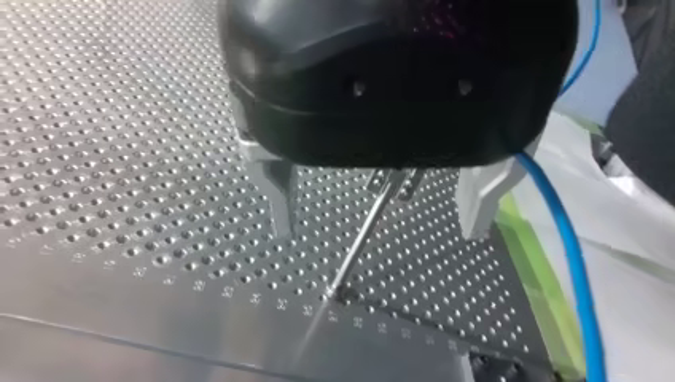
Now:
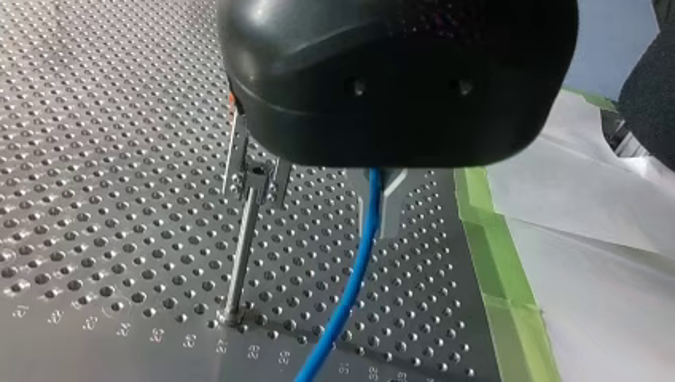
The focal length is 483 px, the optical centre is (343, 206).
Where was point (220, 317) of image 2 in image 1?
[328, 292]
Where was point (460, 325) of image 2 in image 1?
[512, 311]
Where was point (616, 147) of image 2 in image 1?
[603, 168]
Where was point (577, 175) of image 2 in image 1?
[578, 190]
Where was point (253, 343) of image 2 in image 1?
[356, 315]
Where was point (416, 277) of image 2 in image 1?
[471, 269]
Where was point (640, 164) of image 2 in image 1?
[626, 183]
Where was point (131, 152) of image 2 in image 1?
[221, 146]
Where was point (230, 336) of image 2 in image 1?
[337, 308]
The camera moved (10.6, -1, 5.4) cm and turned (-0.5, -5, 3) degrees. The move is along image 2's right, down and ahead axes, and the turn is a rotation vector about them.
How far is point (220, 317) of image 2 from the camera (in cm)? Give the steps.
Same point in image 1: (328, 292)
Lens distortion: small
Corrected for the turn = (328, 292) rotated by (0.5, 5, -3) degrees = (375, 287)
Parallax in x = 375 - 220 = 155 px
Pixels from centre = 375 - 343 = 32 px
Depth = (focal length * move right - pixels from centre * move ahead) / parallax = (483 * 10.6 - 32 * 5.4) / 155 = (5119.8 - 172.8) / 155 = 4947 / 155 = 31.9 cm
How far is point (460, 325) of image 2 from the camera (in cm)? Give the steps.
Same point in image 1: (512, 311)
Lens distortion: small
Corrected for the turn = (512, 311) rotated by (0.5, 5, -3) degrees = (566, 300)
Parallax in x = 566 - 460 = 106 px
Pixels from centre = 566 - 343 = 223 px
Depth = (focal length * move right - pixels from centre * move ahead) / parallax = (483 * 10.6 - 223 * 5.4) / 106 = (5119.8 - 1204.2) / 106 = 3915.6 / 106 = 36.9 cm
